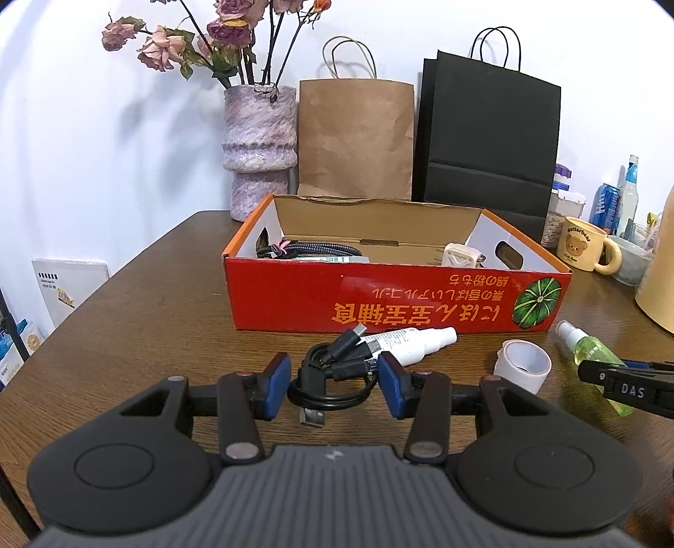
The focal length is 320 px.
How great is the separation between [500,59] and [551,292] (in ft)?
1.702

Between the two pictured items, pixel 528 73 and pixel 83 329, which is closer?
pixel 83 329

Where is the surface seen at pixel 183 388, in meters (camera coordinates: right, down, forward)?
(-0.047, 0.033, 0.085)

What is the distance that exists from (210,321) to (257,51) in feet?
1.718

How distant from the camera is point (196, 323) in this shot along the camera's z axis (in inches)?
10.65

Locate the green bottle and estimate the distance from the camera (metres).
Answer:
(590, 354), 0.193 metres

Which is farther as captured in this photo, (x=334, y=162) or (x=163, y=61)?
(x=334, y=162)

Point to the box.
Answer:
(396, 302)

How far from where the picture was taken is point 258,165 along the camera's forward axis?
0.467 m

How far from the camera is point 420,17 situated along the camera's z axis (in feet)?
1.409

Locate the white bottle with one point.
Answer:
(411, 342)

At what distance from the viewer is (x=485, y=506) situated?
0.130 feet

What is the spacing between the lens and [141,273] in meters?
0.351

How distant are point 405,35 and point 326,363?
605 millimetres

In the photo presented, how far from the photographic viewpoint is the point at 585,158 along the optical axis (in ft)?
1.729

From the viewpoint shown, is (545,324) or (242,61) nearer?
(545,324)

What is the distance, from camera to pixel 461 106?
1.393 ft

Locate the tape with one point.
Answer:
(522, 365)

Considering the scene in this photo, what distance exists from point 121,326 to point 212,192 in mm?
436

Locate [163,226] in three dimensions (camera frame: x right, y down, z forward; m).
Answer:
(-0.406, -0.130, 0.658)

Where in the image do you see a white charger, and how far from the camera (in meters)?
[459,255], 0.353 meters

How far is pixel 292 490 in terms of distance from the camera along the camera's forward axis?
48mm

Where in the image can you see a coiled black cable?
(333, 375)
